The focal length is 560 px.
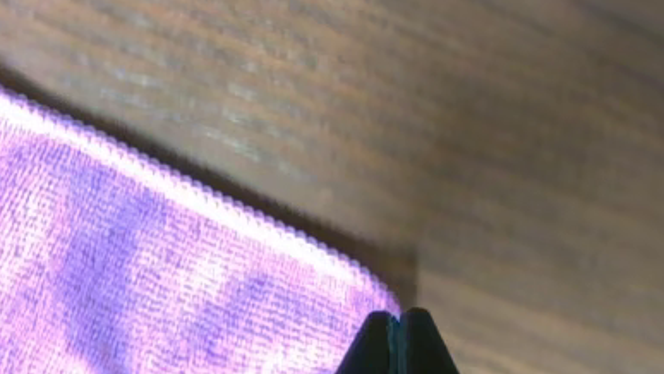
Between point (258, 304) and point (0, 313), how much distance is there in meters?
0.059

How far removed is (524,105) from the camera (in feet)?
0.487

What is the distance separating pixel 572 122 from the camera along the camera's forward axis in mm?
149

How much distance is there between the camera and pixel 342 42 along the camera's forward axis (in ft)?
0.477

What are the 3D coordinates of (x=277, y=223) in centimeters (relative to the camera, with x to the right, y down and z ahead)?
(-1.3, 0.9, 14.3)

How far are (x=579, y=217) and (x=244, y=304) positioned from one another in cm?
9.4

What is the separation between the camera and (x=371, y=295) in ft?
0.471

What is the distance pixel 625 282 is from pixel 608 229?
0.054ft

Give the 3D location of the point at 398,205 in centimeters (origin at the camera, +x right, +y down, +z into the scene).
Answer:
(1.8, 0.5, 15.0)

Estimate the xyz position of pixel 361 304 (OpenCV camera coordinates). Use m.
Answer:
(0.008, 0.030, 0.144)

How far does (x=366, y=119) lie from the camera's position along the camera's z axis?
5.81 inches

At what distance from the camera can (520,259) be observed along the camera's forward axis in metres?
0.152

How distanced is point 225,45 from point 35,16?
4.6 centimetres

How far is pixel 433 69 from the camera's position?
0.147 meters

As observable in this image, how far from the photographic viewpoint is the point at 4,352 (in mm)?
141

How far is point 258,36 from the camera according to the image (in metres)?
0.145

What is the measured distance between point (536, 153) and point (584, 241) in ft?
0.095

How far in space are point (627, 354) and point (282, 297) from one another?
0.101m
